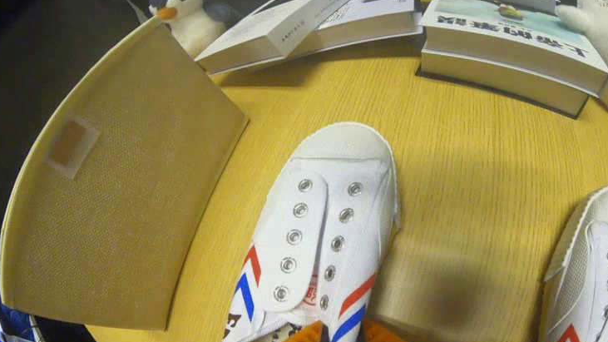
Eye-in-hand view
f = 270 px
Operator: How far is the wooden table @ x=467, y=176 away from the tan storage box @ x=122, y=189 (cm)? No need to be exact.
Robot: Roughly 26cm in a straight line.
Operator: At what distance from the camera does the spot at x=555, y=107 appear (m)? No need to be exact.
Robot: 0.17m from the camera.
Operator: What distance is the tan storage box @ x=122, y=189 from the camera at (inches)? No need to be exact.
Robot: The depth is 7in.
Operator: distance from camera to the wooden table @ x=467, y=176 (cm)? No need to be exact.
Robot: 18cm.
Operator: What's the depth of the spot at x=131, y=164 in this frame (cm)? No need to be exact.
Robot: It's about 18cm away.
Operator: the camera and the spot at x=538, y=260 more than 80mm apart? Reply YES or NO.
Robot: YES.
